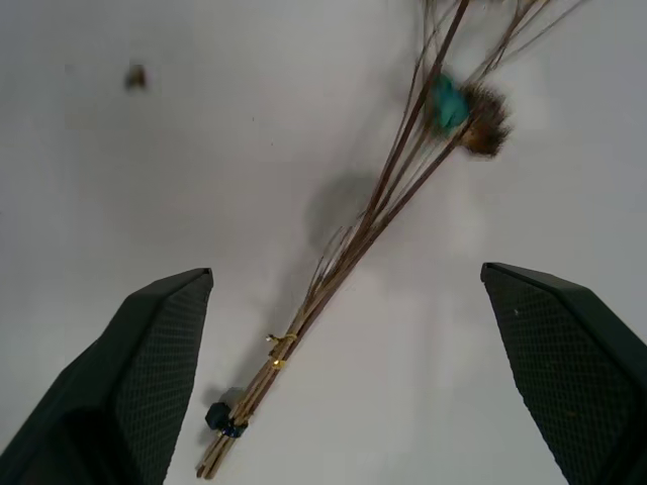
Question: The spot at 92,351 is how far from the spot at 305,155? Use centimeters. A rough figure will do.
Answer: 13 centimeters

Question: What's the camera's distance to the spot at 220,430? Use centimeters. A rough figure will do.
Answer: 17 centimeters

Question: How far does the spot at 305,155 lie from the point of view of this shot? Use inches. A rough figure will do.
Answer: 7 inches

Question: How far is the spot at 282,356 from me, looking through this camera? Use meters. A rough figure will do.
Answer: 0.17 meters

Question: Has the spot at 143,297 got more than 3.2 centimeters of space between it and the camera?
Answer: yep

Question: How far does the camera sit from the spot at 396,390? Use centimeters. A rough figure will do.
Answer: 18 centimeters

